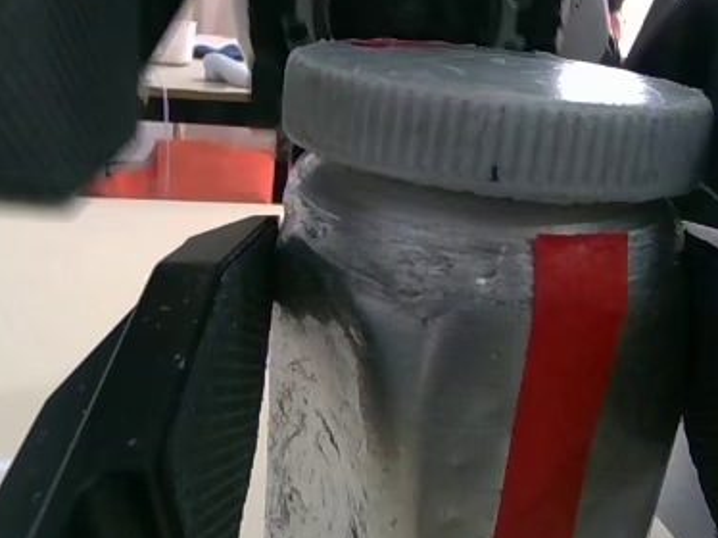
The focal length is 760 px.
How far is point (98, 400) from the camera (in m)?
0.06
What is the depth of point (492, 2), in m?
0.13
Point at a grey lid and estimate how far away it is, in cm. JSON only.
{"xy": [465, 120], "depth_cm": 7.1}
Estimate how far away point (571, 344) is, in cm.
7.4
